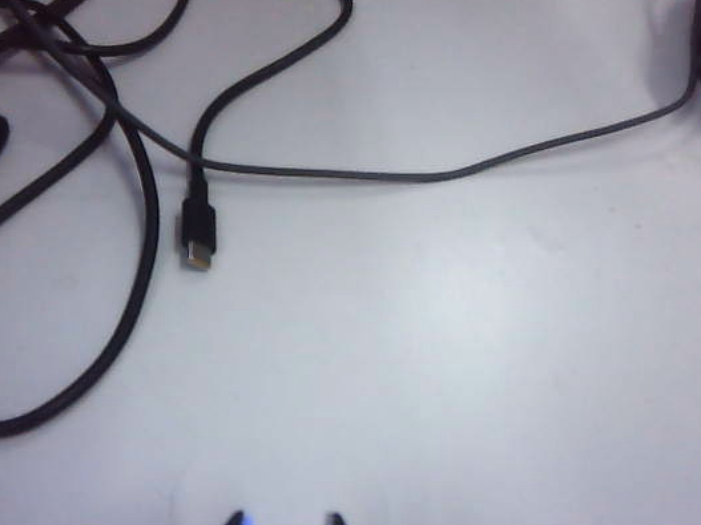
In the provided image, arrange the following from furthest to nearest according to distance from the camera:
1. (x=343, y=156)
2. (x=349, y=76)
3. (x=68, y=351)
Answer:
1. (x=349, y=76)
2. (x=343, y=156)
3. (x=68, y=351)

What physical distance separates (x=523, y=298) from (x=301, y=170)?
0.09 metres

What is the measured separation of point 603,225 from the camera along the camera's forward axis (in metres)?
0.21

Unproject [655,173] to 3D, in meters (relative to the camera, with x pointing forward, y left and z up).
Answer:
(0.231, -0.115, 0.034)

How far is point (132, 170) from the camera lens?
0.703ft

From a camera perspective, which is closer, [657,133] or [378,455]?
[378,455]

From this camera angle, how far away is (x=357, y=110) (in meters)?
0.24

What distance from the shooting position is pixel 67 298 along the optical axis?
0.18m

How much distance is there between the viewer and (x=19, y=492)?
148mm

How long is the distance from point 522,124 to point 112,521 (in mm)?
199

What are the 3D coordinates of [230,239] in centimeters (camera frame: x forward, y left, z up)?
(19.9, 4.0, 0.7)

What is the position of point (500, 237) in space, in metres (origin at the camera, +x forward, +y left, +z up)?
(0.207, -0.051, 0.009)

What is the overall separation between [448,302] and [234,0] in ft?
0.60

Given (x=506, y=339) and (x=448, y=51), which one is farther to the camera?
(x=448, y=51)

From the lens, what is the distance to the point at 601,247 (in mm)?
207

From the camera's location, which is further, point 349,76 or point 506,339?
point 349,76

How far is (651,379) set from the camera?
17.7cm

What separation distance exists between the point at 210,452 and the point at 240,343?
0.108 ft

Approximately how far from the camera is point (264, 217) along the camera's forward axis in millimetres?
206

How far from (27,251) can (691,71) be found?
271 millimetres

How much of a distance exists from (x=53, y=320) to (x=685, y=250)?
0.672 ft

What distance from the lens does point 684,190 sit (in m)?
0.23

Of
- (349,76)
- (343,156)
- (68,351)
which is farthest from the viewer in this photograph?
(349,76)
